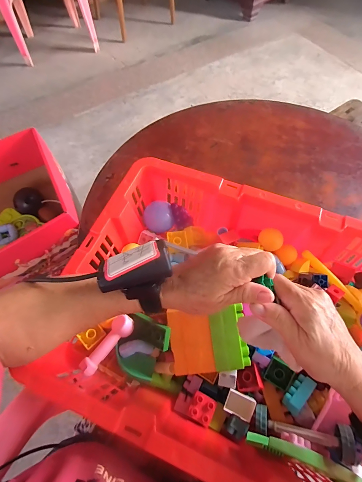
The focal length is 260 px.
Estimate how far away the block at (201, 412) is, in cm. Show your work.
Edge pixels: (190, 402), (213, 415)
True size across the view ≈ 3.6 cm
Apparent size = √((213 - 190)² + (415 - 402)²) = 26 px
Distance from the camera = focal length · true size / apparent size = 260 · 3.6 / 26 = 36.0 cm
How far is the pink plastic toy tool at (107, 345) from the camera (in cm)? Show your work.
Edge pixels: (131, 318), (82, 372)
True size across the view ≈ 10.2 cm
Apparent size = √((131 - 82)² + (372 - 318)²) = 73 px
Distance from the camera = focal length · true size / apparent size = 260 · 10.2 / 73 = 36.3 cm
